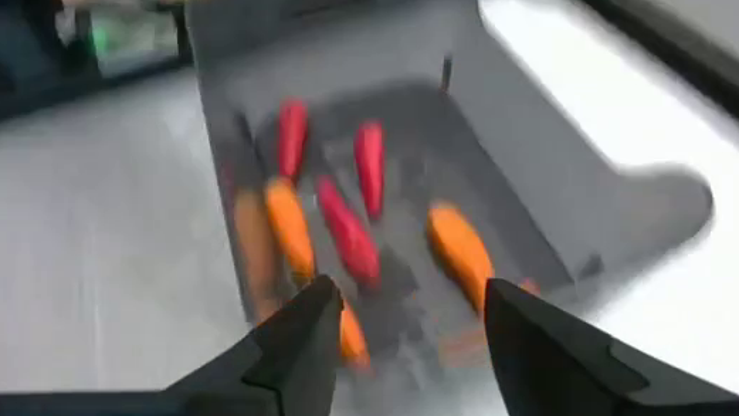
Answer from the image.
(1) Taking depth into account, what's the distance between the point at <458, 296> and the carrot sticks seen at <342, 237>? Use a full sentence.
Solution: In the real scene, the point at <458, 296> and the carrot sticks seen at <342, 237> are separated by 6.0 centimetres, point to point.
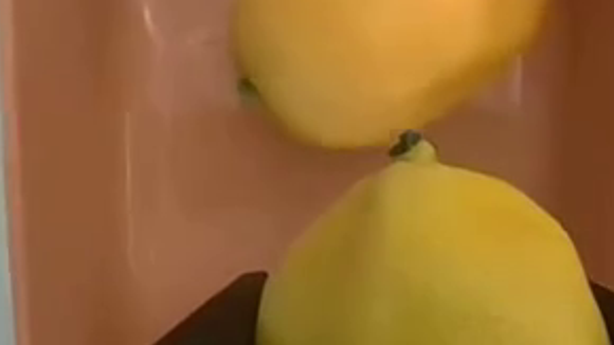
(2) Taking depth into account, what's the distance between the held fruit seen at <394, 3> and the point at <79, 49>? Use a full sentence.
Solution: In the real scene, the held fruit seen at <394, 3> and the point at <79, 49> are separated by 7.9 centimetres, point to point.
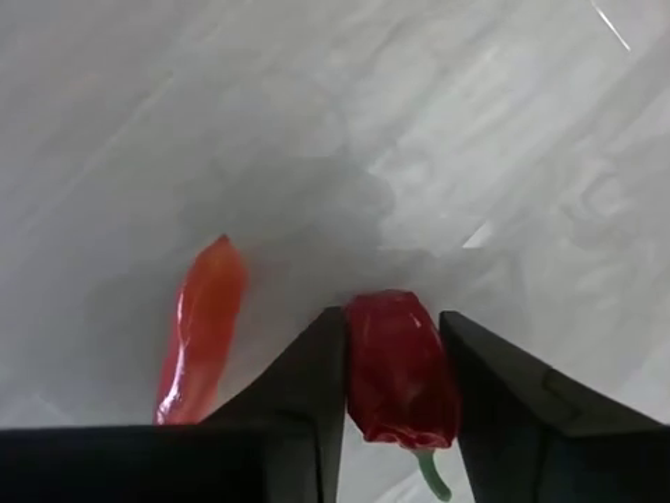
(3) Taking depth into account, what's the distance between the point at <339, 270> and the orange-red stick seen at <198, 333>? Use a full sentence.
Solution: In the real scene, the point at <339, 270> and the orange-red stick seen at <198, 333> are separated by 3.4 centimetres, point to point.
